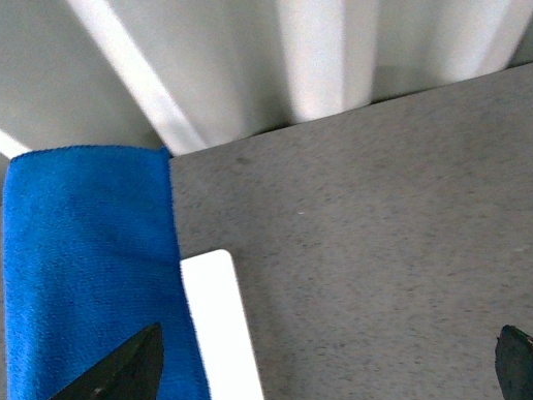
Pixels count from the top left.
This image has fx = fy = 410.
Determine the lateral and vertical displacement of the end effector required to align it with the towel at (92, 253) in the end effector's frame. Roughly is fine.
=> left by 12 cm; down by 5 cm
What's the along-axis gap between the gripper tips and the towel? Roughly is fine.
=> approx. 13 cm
